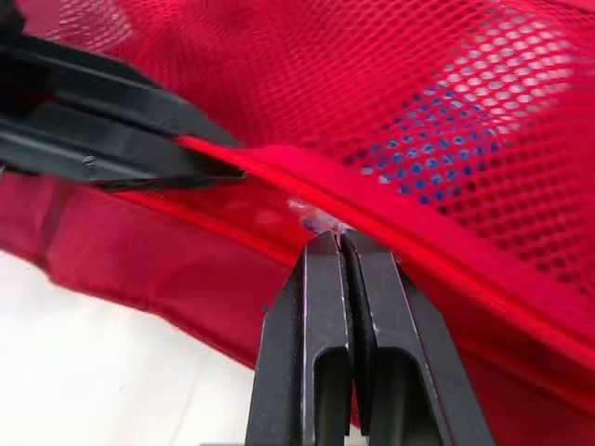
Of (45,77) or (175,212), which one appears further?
(175,212)

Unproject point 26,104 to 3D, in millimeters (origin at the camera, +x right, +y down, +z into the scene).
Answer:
(-70, -30, 92)

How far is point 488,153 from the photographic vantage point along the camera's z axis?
10.3 centimetres

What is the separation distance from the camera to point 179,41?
0.475ft

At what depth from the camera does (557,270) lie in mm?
89

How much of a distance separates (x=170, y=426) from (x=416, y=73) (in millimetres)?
134

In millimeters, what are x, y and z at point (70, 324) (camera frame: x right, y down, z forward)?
(-82, 37, 129)

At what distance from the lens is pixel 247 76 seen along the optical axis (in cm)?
13.1

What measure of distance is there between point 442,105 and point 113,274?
4.64 inches

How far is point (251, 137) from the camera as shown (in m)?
0.118

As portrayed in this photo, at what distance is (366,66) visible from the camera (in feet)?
0.389

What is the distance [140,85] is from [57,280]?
3.06 inches

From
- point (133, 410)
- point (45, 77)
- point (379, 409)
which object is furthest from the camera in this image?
point (133, 410)

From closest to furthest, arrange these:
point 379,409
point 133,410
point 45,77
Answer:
1. point 379,409
2. point 45,77
3. point 133,410

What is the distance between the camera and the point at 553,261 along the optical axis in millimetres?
91

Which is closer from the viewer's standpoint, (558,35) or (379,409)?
(379,409)

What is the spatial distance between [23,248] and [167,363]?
0.076 metres

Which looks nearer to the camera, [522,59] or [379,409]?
[379,409]

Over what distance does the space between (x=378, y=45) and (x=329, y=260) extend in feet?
0.273

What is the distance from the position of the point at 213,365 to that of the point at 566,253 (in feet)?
0.343

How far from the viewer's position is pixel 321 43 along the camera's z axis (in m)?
0.129

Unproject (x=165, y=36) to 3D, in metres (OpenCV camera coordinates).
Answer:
(-0.054, -0.076, 0.147)

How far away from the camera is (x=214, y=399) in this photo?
11.2 centimetres
